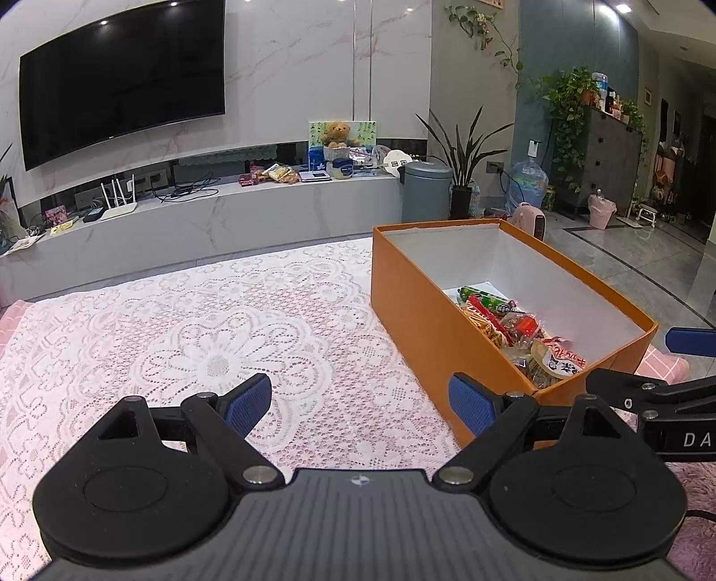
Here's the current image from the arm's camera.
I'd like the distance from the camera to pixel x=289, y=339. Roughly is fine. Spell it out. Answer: Forty-one centimetres
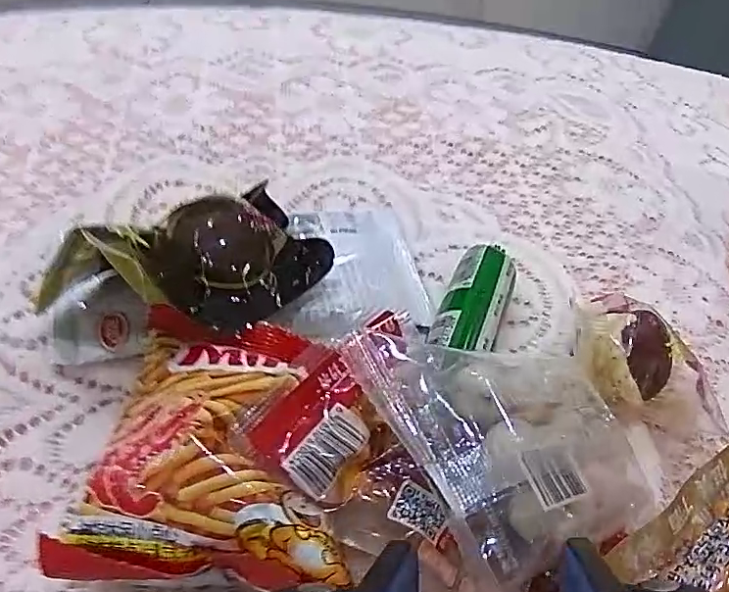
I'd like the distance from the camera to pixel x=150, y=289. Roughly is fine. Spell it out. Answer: Nineteen centimetres
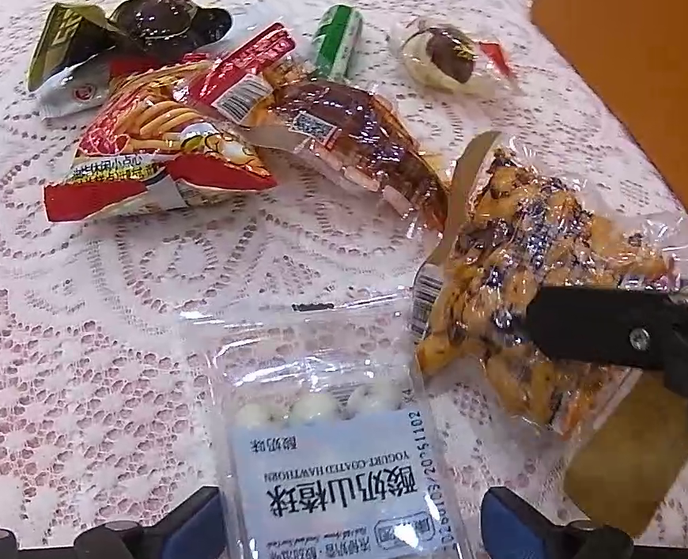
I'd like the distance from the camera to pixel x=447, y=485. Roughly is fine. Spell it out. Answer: Sixteen centimetres
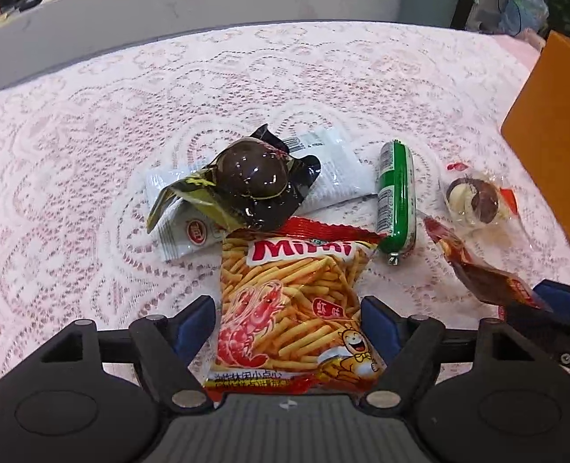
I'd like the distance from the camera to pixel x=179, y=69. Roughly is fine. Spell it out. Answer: Twenty-nine centimetres
